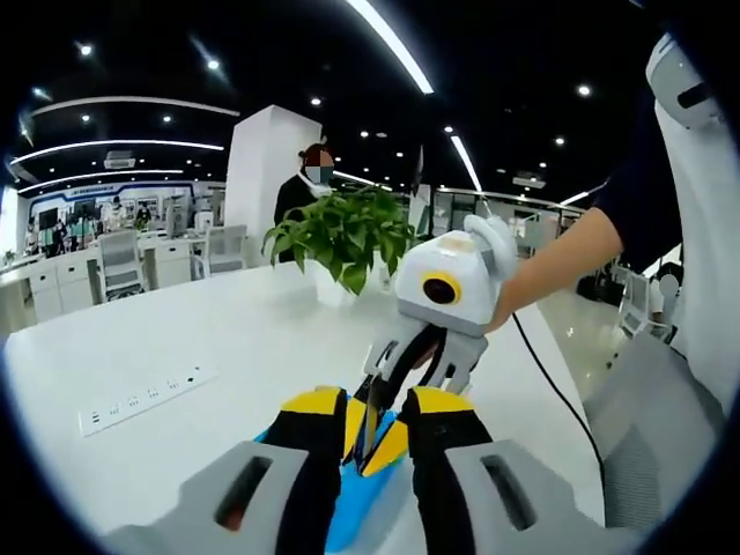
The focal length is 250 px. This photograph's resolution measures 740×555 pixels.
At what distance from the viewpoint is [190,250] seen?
196.2 centimetres

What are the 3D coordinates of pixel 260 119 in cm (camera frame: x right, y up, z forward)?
(-157.0, 217.9, 257.0)

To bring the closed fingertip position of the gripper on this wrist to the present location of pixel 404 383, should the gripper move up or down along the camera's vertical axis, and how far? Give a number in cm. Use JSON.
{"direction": "down", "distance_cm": 10.8}

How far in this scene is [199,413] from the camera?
0.223m

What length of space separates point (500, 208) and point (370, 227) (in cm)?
588.1

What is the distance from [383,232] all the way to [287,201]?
1096 millimetres

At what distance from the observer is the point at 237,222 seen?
117.31 inches

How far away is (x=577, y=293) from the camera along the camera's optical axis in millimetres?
4076

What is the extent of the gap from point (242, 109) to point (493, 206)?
5.681m

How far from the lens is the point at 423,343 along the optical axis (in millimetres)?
188

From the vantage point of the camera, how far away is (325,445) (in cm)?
6.1

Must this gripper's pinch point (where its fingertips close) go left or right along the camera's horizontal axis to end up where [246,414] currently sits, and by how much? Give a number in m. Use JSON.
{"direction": "left", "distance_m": 0.169}

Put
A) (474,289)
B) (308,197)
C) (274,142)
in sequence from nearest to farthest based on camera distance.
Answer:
(474,289)
(308,197)
(274,142)

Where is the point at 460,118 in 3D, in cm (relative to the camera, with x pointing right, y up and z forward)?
(132.0, 245.5, 300.7)

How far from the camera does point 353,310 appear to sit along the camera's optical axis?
649mm

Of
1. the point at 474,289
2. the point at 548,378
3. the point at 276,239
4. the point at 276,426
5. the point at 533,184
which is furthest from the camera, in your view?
the point at 533,184

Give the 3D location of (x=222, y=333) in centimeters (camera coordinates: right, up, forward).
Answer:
(-32.5, -11.8, 43.9)

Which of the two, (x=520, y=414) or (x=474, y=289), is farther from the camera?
(x=520, y=414)

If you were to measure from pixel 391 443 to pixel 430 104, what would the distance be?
3.758m

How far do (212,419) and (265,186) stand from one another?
121.88 inches

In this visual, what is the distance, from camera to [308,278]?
0.947 metres

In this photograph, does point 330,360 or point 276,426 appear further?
point 330,360

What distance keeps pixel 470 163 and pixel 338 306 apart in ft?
16.726

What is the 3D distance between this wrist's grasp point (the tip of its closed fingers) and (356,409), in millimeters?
49

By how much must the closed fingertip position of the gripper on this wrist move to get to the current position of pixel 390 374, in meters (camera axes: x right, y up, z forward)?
(0.007, -0.010, 0.051)

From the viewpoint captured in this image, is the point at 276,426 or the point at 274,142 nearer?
the point at 276,426

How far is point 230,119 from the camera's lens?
2881 mm
